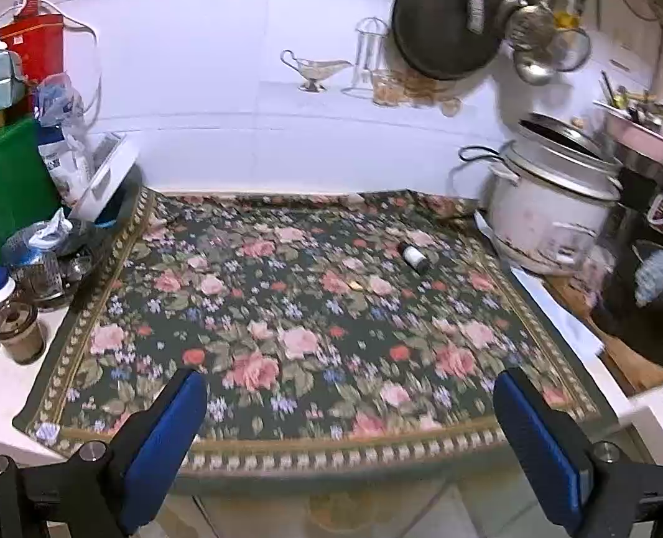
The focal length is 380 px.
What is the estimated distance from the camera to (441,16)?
0.522 m

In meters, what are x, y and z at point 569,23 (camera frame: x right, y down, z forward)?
(0.457, -0.482, 0.521)

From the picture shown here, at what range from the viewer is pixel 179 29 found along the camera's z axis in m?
0.553

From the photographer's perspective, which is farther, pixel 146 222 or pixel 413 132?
pixel 413 132

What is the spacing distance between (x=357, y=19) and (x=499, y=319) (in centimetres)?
57.7

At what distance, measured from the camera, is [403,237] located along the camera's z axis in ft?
2.455

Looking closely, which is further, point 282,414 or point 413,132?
point 413,132

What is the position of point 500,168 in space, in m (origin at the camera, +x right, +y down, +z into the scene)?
(0.319, -0.191, 0.655)

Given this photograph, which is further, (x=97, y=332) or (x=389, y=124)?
(x=389, y=124)

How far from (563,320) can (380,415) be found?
0.384 m

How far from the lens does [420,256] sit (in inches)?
25.36

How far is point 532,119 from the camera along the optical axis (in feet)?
1.929

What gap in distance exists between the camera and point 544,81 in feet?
1.937

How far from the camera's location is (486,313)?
22.46 inches

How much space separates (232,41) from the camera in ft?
1.921

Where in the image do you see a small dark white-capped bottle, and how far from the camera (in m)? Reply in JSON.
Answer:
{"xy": [415, 255], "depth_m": 0.647}

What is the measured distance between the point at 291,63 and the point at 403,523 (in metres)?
0.839

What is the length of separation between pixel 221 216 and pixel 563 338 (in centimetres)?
66.3
